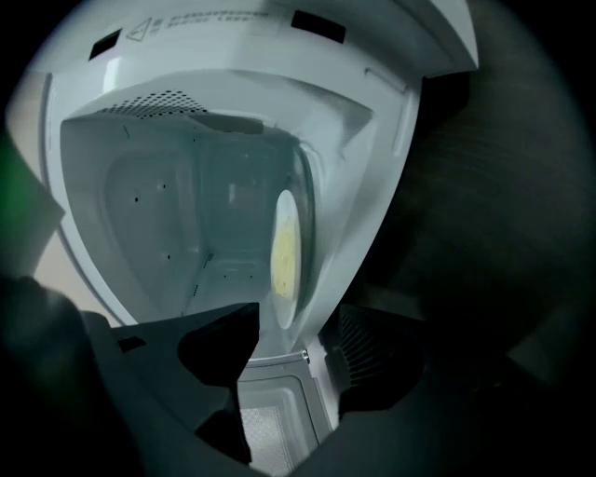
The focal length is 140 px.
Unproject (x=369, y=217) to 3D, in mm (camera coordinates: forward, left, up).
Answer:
(90, -49, 14)

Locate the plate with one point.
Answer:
(285, 246)

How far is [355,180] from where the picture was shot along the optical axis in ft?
0.28

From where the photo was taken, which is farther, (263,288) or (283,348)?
(263,288)

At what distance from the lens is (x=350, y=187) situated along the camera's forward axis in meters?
0.09

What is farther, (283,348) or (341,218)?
(283,348)

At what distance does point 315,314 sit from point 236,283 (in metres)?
0.23

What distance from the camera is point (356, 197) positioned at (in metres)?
0.09

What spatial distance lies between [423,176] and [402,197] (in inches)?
0.96

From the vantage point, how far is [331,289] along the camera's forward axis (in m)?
0.12

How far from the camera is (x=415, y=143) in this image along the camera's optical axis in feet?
0.27

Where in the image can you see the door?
(270,420)

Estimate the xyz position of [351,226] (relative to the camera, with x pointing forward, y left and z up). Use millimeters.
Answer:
(93, -37, 8)

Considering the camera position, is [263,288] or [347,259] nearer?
[347,259]

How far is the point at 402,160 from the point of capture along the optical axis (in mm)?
75

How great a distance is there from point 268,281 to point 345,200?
0.902 feet

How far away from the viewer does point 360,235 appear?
9.6 centimetres

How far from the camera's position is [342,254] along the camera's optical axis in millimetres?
102
